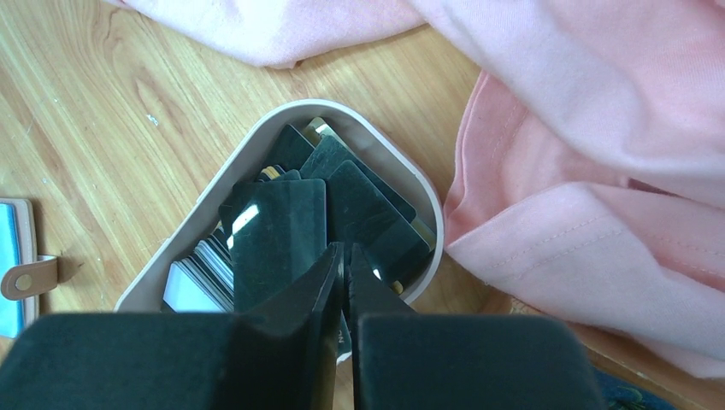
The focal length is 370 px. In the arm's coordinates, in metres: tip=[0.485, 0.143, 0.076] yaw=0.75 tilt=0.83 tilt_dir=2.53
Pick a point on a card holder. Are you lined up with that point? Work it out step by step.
Card holder: pixel (28, 281)
Spot straight below the gripper: (369, 234)
Gap right in the image ≈ -0.213 m
Gap up in the image ≈ -0.035 m
Image right, in the arm's axes = (cos(yaw), sin(yaw)) = (cos(0.75), sin(0.75)) = (0.732, 0.682)
Image up, in the arm's axes = (-sin(yaw), cos(yaw)) = (-0.682, 0.732)
Move = gap right · image right + gap up · image up = -0.213 · (0.732, 0.682) + (-0.035) · (-0.682, 0.732) = (-0.132, -0.171) m
Goal = tip + move = (0.485, 0.143) + (-0.132, -0.171) = (0.353, -0.028) m
Distance to move = √((-0.132)² + (-0.171)²) = 0.216 m
Lined up (within 0.02 m)? 0.216 ≥ 0.02, so no
